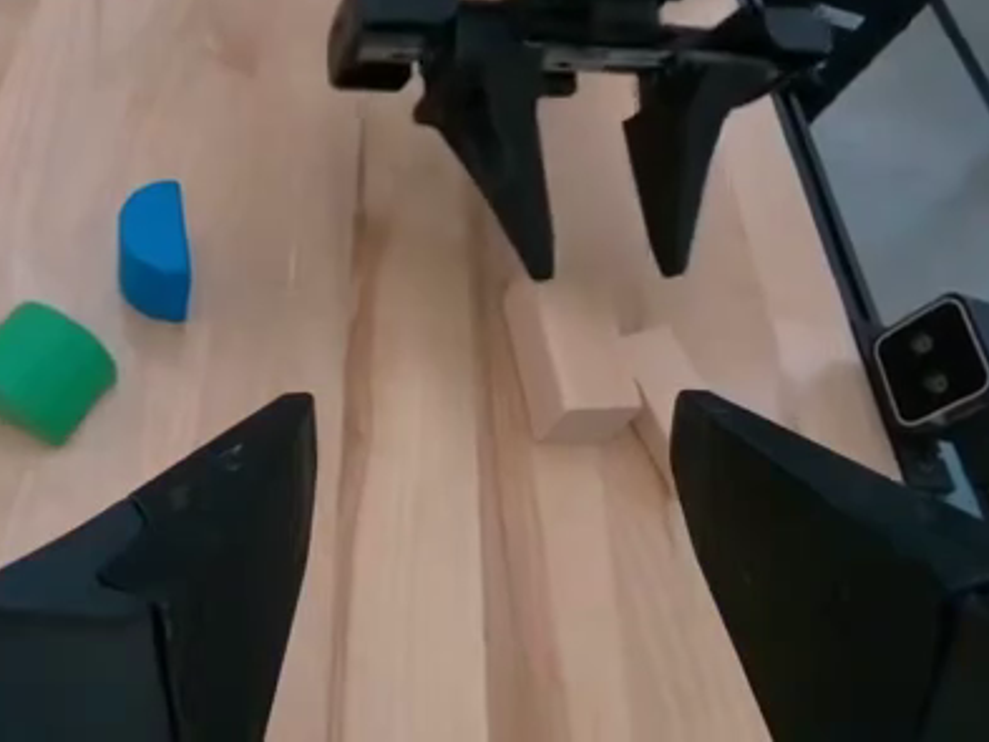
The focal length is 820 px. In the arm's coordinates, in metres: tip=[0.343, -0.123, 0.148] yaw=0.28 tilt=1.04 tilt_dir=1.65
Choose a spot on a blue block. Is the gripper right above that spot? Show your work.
Blue block: pixel (152, 240)
Where the gripper would land: (284, 686)
Offset right in the image: about -0.060 m
Offset up in the image: about 0.118 m
Image right, in the arm's axes = (cos(yaw), sin(yaw)) = (cos(0.28), sin(0.28)) = (0.961, 0.276)
Image up, in the arm's axes = (-sin(yaw), cos(yaw)) = (-0.276, 0.961)
Move = offset right * image right + offset up * image up = -0.060 * (0.961, 0.276) + 0.118 * (-0.276, 0.961) = (-0.090, 0.097) m
New position = tip + move = (0.343, -0.123) + (-0.090, 0.097) = (0.253, -0.026) m
Length of the move = sqrt((-0.090)^2 + 0.097^2) = 0.132 m
Lined up (within 0.02 m)? 0.132 >= 0.02, so no
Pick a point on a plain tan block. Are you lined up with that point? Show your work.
Plain tan block: pixel (585, 403)
Where the gripper would land: (284, 686)
Offset right in the image: about 0.086 m
Offset up in the image: about 0.086 m
Image right, in the arm's axes = (cos(yaw), sin(yaw)) = (cos(0.28), sin(0.28)) = (0.961, 0.276)
Image up, in the arm's axes = (-sin(yaw), cos(yaw)) = (-0.276, 0.961)
Move = offset right * image right + offset up * image up = 0.086 * (0.961, 0.276) + 0.086 * (-0.276, 0.961) = (0.059, 0.106) m
New position = tip + move = (0.343, -0.123) + (0.059, 0.106) = (0.402, -0.017) m
Length of the move = sqrt(0.059^2 + 0.106^2) = 0.121 m
Lined up (within 0.02 m)? 0.121 >= 0.02, so no
